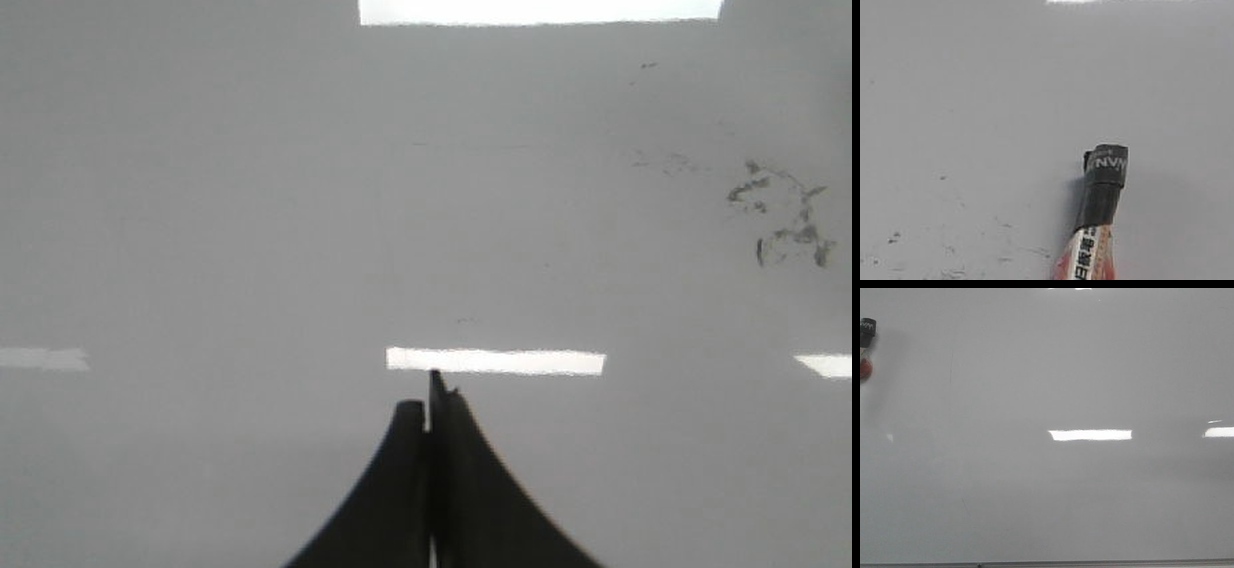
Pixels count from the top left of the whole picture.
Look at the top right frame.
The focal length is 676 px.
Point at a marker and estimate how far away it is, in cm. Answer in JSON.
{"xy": [1089, 270], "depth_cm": 31.8}
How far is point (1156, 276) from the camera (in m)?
0.34
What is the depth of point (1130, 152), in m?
0.36
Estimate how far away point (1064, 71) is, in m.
0.37
